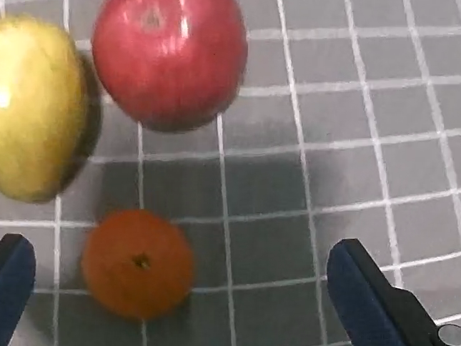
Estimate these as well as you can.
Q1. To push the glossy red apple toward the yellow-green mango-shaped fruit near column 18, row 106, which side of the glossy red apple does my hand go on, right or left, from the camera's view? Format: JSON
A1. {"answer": "right"}

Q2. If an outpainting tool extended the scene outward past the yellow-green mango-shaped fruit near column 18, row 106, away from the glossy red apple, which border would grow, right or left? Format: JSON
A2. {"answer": "left"}

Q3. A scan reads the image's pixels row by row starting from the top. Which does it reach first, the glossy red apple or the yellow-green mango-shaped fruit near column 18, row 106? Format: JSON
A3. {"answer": "the glossy red apple"}

